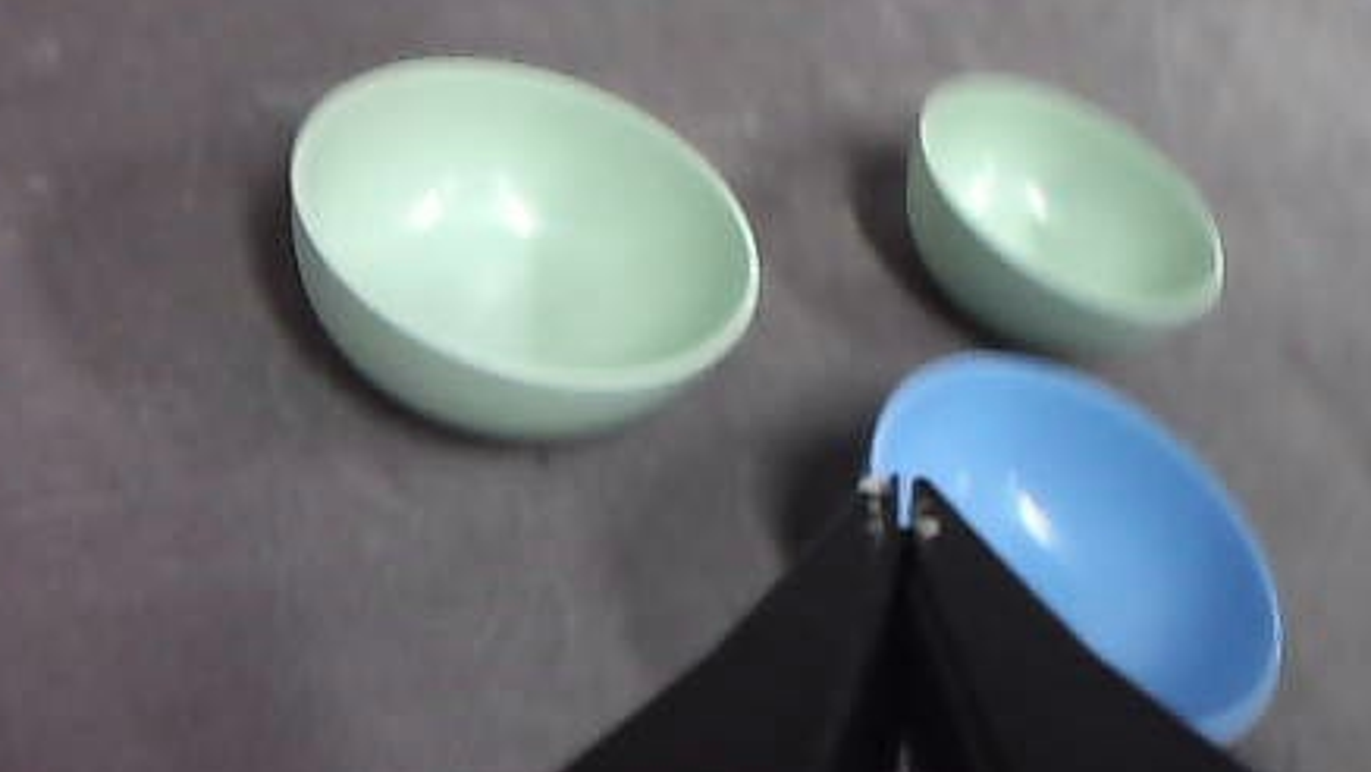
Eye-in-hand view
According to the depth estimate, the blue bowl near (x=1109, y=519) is 48 cm from the camera.
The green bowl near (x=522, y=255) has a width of 14 cm.
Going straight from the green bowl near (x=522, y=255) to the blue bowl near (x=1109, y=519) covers 21 cm.
